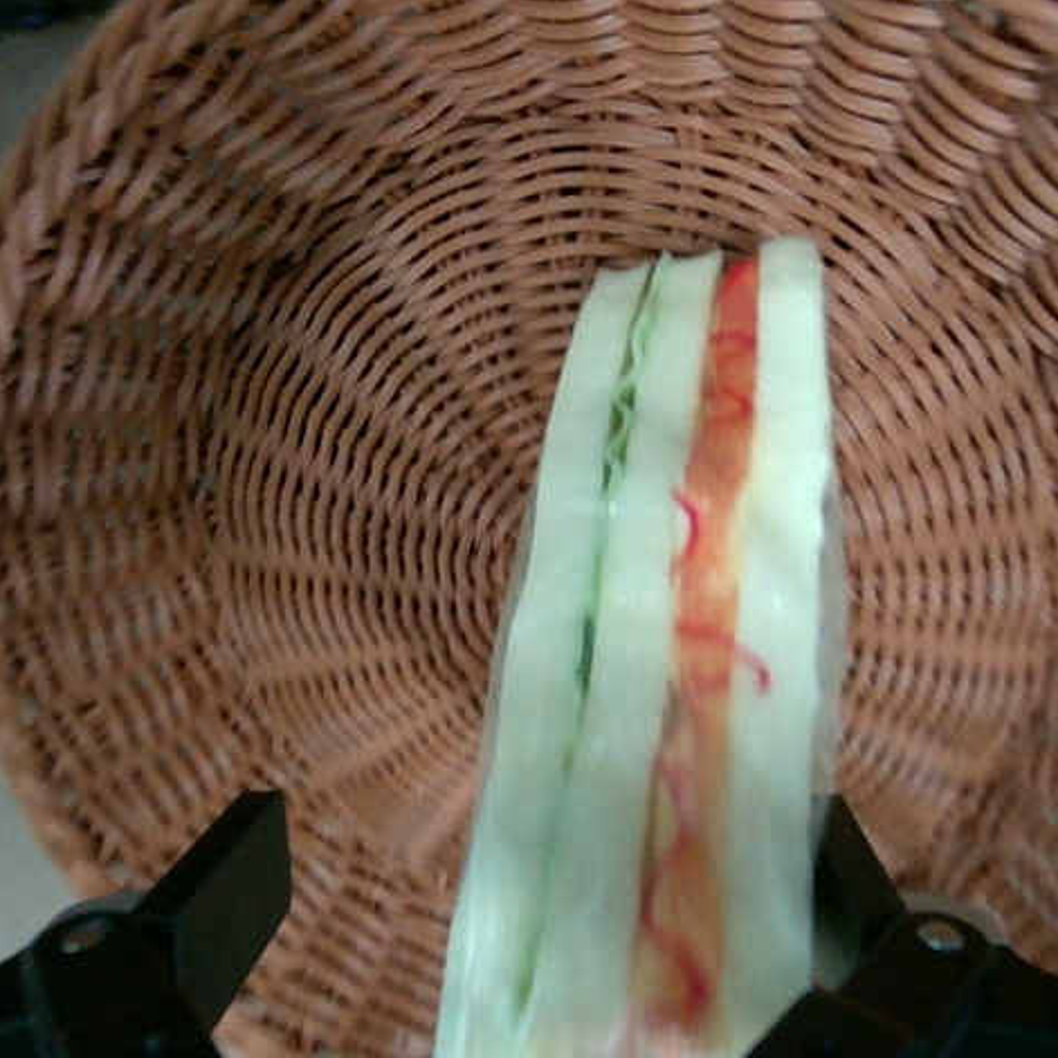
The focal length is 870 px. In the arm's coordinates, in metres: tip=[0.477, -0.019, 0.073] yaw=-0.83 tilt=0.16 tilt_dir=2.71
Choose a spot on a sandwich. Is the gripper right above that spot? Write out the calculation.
Sandwich: pixel (666, 699)
Spot straight below the gripper: (550, 809)
Error right in the image ≈ 0.023 m
Error up in the image ≈ 0.029 m
Image right, in the arm's axes = (cos(yaw), sin(yaw)) = (cos(-0.83), sin(-0.83)) = (0.675, -0.738)
Image up, in the arm's axes = (-sin(yaw), cos(yaw)) = (0.738, 0.675)
Move = error right × image right + error up × image up = 0.023 × (0.675, -0.738) + 0.029 × (0.738, 0.675) = (0.037, 0.003) m
Target = tip + move = (0.477, -0.019) + (0.037, 0.003) = (0.514, -0.016) m
Length of the move = √(0.037² + 0.003²) = 0.037 m
Lined up (within 0.02 m)? 0.037 ≥ 0.02, so no
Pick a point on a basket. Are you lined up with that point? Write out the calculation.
Basket: pixel (230, 430)
Spot straight below the gripper: (550, 809)
Error right in the image ≈ -0.095 m
Error up in the image ≈ 0.064 m
Image right, in the arm's axes = (cos(yaw), sin(yaw)) = (cos(-0.83), sin(-0.83)) = (0.675, -0.738)
Image up, in the arm's axes = (-sin(yaw), cos(yaw)) = (0.738, 0.675)
Move = error right × image right + error up × image up = -0.095 × (0.675, -0.738) + 0.064 × (0.738, 0.675) = (-0.017, 0.113) m
Target = tip + move = (0.477, -0.019) + (-0.017, 0.113) = (0.460, 0.094) m
Length of the move = √((-0.017)² + 0.113²) = 0.114 m
Lined up (within 0.02 m)? 0.114 ≥ 0.02, so no
